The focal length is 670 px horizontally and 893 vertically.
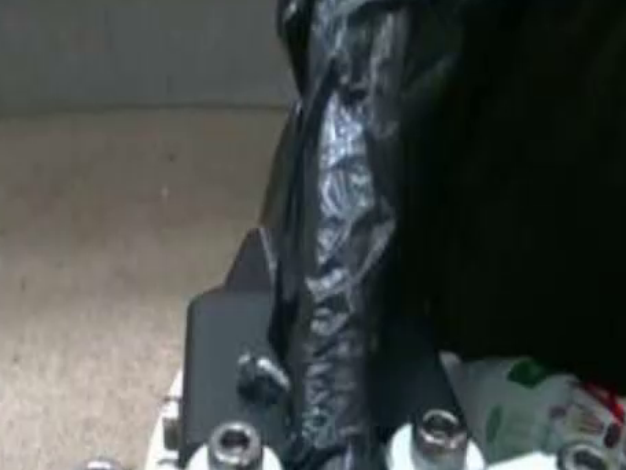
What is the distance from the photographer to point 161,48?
2.154 ft

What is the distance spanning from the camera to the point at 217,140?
66.9 cm

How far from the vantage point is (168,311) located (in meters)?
0.536

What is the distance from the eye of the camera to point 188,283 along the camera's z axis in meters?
0.555

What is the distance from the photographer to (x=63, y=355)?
0.508 metres

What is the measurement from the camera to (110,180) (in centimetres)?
63.1

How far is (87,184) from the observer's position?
62.8 centimetres

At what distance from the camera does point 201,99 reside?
2.276 ft

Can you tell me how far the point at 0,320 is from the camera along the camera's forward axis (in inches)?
20.68
